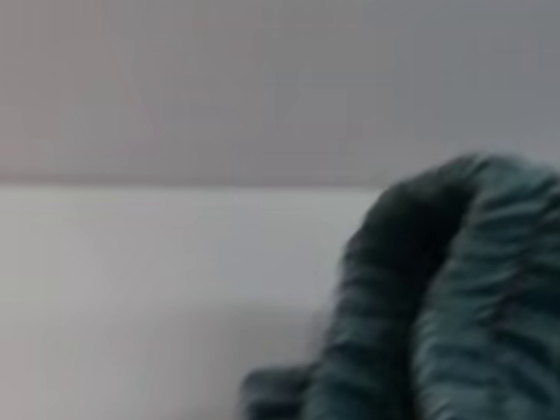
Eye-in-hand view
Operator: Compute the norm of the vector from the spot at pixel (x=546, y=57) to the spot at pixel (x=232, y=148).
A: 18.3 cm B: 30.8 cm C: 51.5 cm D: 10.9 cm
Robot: D
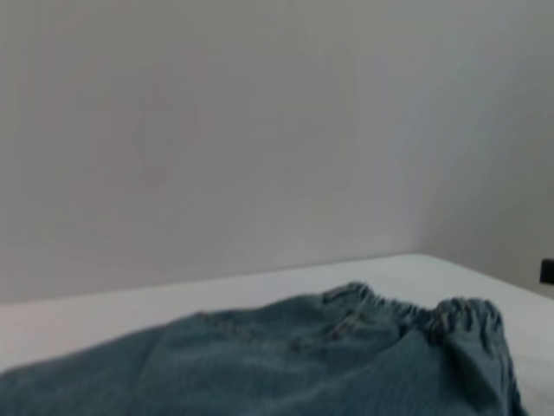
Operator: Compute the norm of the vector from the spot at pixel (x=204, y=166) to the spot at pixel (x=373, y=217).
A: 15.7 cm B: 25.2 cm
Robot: B
